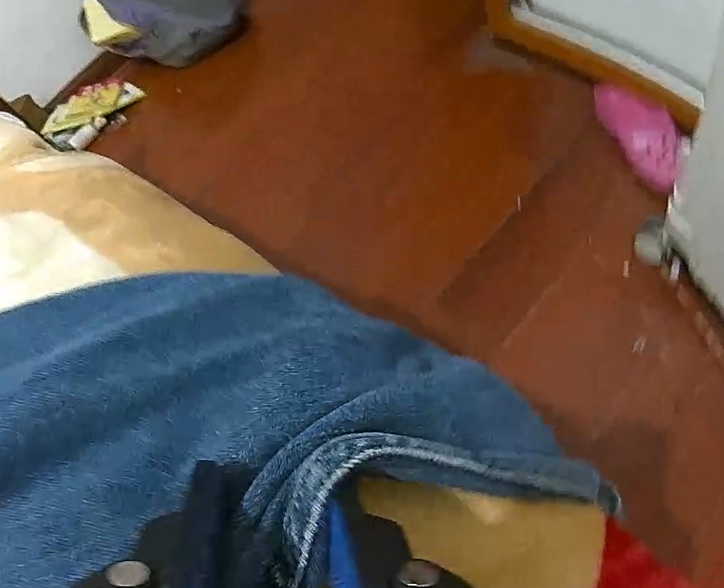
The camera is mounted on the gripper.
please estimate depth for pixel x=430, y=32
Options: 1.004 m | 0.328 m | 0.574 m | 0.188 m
1.004 m
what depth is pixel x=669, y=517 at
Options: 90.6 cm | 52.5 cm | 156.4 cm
52.5 cm
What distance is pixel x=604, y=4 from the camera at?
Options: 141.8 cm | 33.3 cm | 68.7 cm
68.7 cm
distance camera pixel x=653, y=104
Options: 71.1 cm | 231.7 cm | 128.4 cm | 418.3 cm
71.1 cm
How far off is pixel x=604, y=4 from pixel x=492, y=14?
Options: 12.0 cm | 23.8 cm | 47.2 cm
23.8 cm
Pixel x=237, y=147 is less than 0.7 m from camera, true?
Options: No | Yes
No
